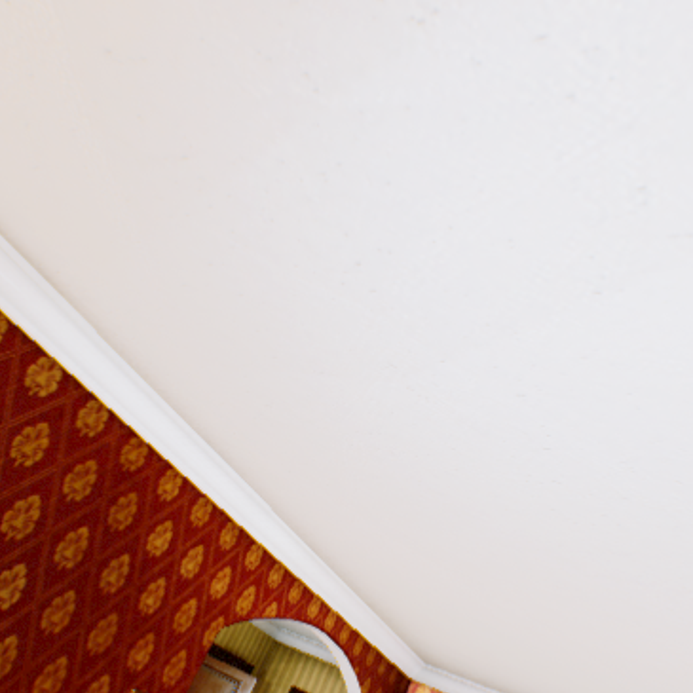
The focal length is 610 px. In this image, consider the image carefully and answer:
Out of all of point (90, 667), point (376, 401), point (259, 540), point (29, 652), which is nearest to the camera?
point (376, 401)

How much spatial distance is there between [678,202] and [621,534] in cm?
165

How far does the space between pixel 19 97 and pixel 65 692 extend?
2.98m

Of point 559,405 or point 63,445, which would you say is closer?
point 559,405

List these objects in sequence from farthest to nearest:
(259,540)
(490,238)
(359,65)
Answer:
(259,540), (490,238), (359,65)

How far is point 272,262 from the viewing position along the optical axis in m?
2.10

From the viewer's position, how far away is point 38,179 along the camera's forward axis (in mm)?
2302

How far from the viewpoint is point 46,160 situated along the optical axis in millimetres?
2192

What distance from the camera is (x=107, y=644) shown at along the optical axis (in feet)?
11.0

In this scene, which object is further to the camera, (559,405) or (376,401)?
(376,401)

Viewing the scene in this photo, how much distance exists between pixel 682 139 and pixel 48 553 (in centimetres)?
322

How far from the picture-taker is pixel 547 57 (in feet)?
4.16

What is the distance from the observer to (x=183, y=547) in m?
3.82

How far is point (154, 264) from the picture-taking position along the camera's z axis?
2419mm

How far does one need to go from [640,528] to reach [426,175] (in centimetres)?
173

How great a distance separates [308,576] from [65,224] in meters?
3.54

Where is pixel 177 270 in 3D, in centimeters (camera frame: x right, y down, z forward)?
(-65, -27, 238)

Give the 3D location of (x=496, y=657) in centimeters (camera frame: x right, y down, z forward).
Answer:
(135, 280, 512)

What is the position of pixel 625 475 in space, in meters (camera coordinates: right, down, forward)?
(1.00, 0.47, 2.17)

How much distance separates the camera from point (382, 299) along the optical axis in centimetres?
200

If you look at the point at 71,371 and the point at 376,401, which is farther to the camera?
the point at 71,371

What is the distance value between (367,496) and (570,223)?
223cm

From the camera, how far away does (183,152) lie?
188 cm
